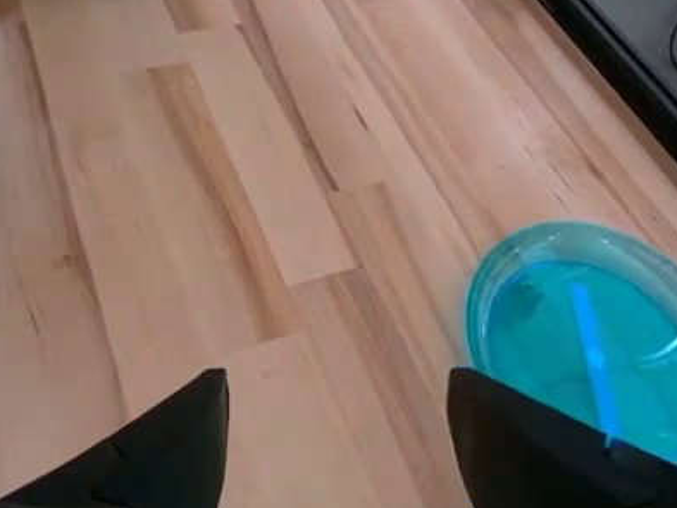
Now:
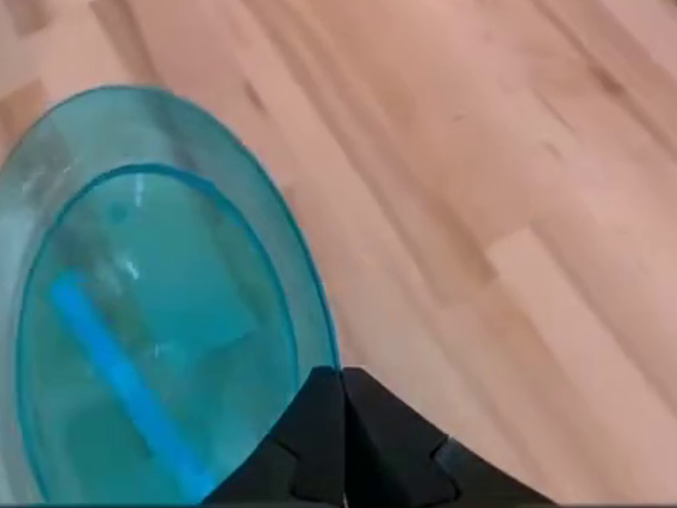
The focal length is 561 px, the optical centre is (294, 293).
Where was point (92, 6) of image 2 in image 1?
[238, 26]
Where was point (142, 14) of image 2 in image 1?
[277, 43]
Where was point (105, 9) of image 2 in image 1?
[248, 31]
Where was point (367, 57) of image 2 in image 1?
[441, 114]
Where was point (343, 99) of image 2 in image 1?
[423, 135]
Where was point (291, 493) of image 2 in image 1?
on the gripper
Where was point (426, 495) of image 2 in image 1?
on the gripper
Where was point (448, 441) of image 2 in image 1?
on the gripper
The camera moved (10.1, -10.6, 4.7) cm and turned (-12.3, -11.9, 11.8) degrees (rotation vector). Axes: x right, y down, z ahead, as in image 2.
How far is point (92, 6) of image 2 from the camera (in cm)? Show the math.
Match in image 1: (238, 26)
Lens distortion: small
With the camera's turn undone = (238, 26) rotated by (12.3, 11.9, -11.8) degrees = (281, -129)
Disparity in x = 281 − 92 = 189 px
Pixels from centre = 281 − 294 = -13 px
Depth = (focal length × move right − pixels from centre × move ahead) ÷ disparity = (561 × 10.1 − (-13) × 4.7) ÷ 189 = (5666.1 − (-61.1)) ÷ 189 = 5727.2 ÷ 189 = 30.3 cm
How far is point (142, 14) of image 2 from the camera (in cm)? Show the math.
Match in image 1: (277, 43)
Lens distortion: small
With the camera's turn undone = (277, 43) rotated by (12.3, 11.9, -11.8) degrees = (328, -123)
Disparity in x = 328 − 142 = 186 px
Pixels from centre = 328 − 294 = 34 px
Depth = (focal length × move right − pixels from centre × move ahead) ÷ disparity = (561 × 10.1 − 34 × 4.7) ÷ 186 = (5666.1 − 159.8) ÷ 186 = 5506.3 ÷ 186 = 29.6 cm
